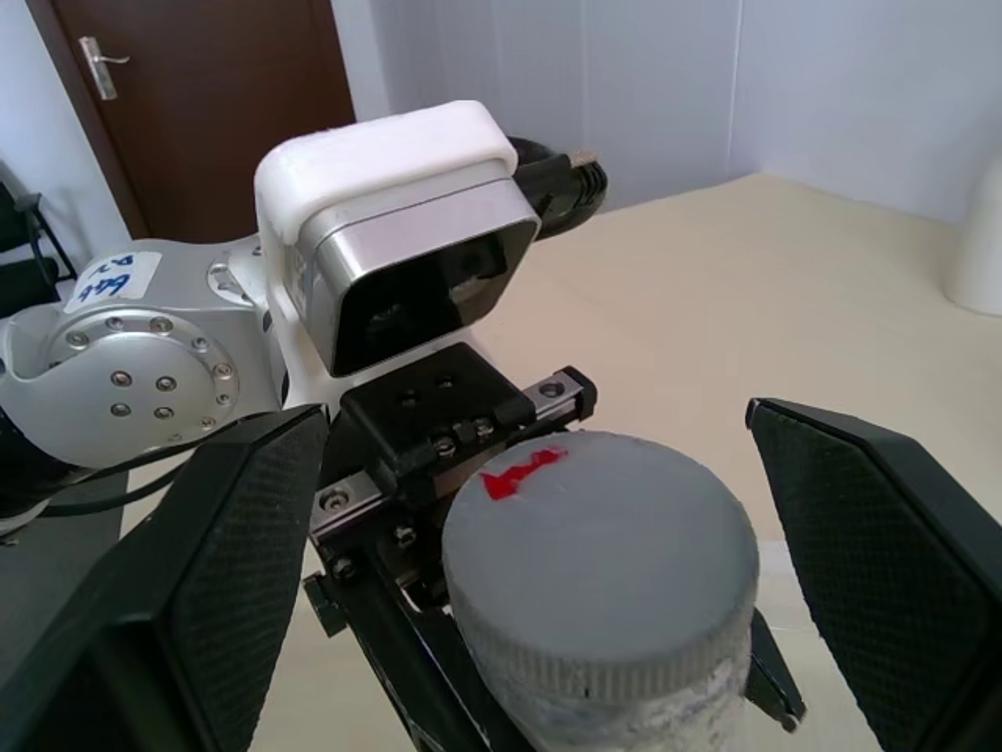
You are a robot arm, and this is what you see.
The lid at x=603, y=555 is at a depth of 84mm.
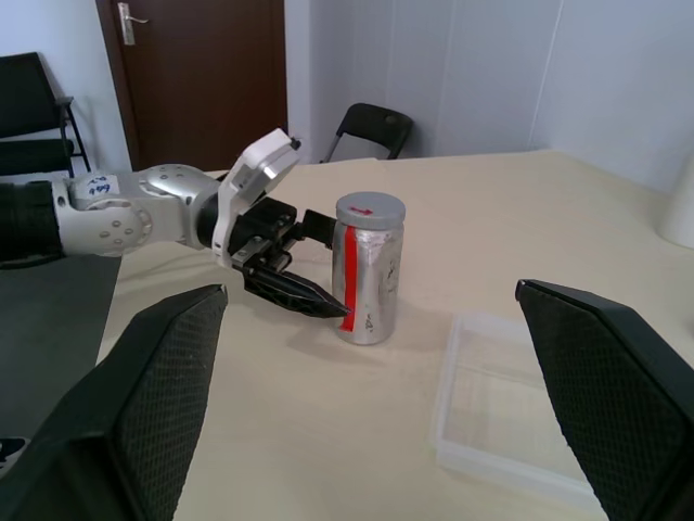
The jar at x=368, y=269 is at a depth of 301mm.
